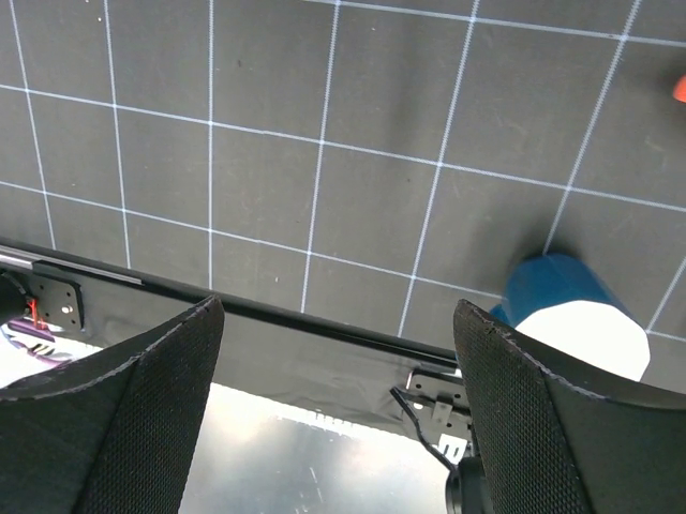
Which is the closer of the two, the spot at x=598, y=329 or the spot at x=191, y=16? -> The spot at x=598, y=329
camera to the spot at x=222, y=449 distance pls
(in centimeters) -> 55.7cm
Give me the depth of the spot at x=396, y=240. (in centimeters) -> 38.9cm
